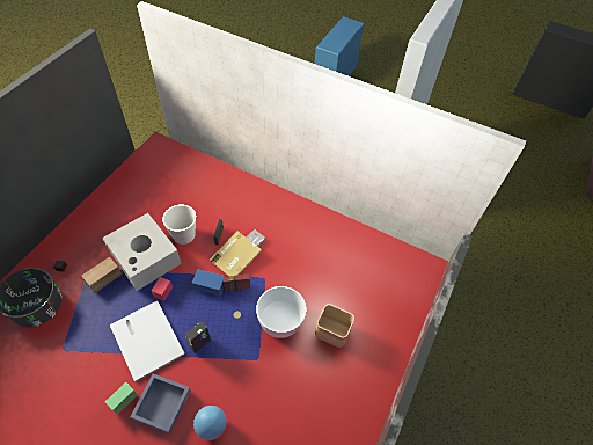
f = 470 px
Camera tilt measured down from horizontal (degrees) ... 54
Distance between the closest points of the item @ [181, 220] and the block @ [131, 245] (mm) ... 13
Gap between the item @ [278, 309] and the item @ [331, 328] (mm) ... 31
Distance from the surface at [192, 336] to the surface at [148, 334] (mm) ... 140
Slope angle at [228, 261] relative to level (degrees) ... 9
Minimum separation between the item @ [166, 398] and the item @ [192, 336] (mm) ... 79
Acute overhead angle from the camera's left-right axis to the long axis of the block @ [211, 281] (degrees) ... 15
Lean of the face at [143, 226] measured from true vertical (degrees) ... 90
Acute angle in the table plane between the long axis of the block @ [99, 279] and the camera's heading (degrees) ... 41
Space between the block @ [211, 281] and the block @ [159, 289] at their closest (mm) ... 53
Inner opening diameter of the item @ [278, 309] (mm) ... 112
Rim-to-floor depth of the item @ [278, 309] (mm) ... 55
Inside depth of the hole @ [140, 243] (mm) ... 47
